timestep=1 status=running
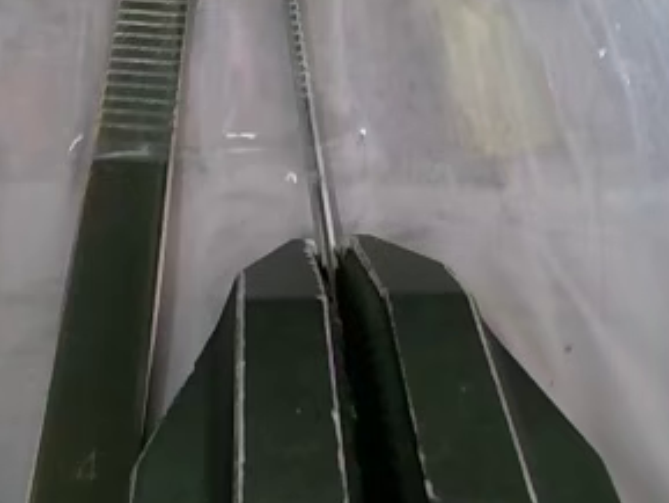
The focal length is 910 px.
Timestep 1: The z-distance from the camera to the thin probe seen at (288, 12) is 12.1 cm.
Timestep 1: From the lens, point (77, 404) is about 9.2 cm away.
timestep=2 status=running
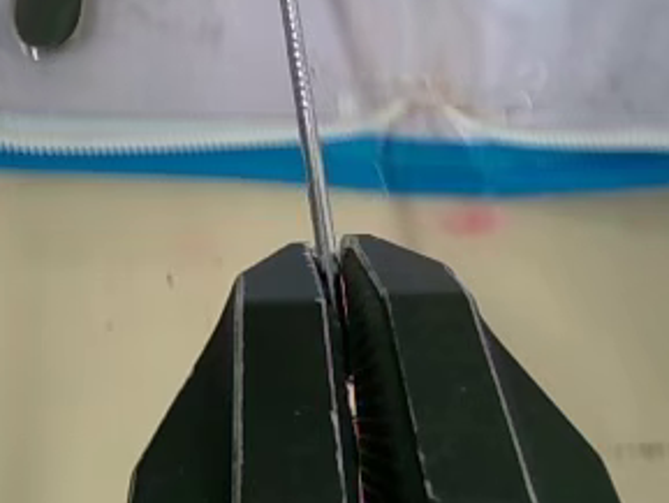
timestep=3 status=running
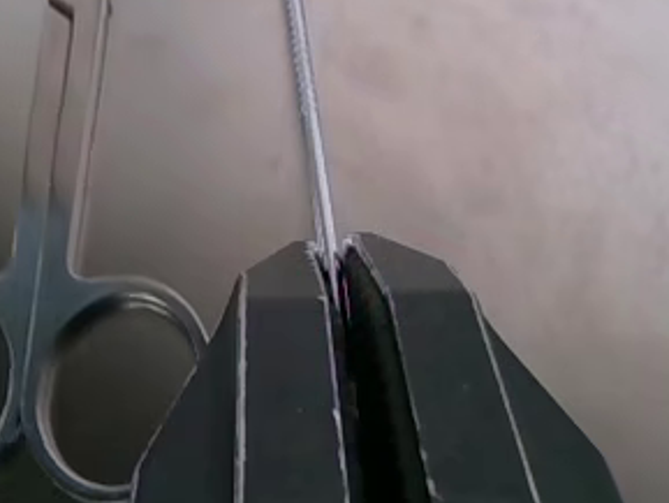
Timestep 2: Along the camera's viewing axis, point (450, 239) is 15.1 cm out.
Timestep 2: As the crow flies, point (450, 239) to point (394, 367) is 8.1 cm.
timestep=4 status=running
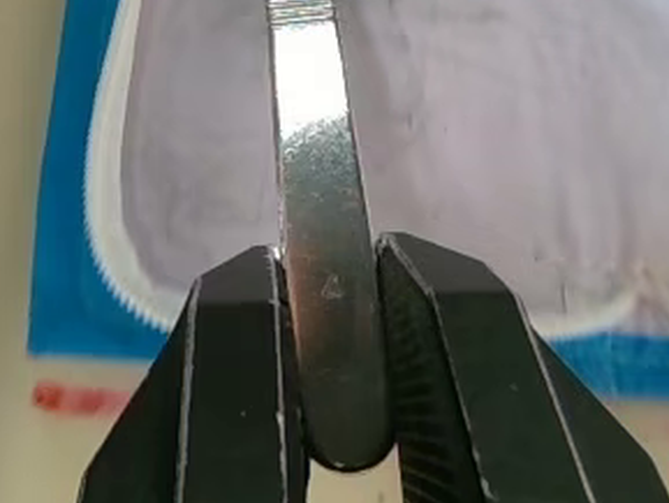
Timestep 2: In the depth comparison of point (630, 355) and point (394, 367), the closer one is point (394, 367).
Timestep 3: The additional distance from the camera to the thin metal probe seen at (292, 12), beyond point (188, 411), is 6.2 cm.
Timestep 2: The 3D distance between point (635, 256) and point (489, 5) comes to 4.9 cm.
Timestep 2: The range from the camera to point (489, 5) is 15.6 cm.
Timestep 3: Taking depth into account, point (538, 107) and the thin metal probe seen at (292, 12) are 3.7 cm apart.
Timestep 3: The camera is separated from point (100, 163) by 11.7 cm.
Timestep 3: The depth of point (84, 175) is 11.5 cm.
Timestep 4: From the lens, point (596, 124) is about 14.8 cm away.
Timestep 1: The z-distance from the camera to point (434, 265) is 9.5 cm.
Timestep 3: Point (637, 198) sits 12.0 cm from the camera.
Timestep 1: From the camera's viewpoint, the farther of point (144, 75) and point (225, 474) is point (144, 75).
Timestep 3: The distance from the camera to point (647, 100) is 12.7 cm.
